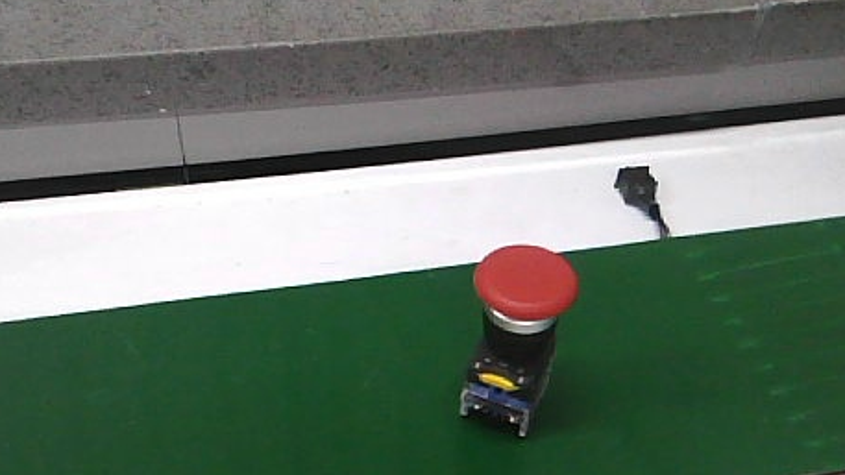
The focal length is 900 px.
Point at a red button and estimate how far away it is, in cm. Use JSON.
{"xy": [524, 283], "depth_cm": 32.1}
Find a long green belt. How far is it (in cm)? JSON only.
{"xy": [73, 459], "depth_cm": 36.9}
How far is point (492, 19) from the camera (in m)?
0.552
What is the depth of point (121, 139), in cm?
56.9
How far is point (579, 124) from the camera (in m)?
0.627
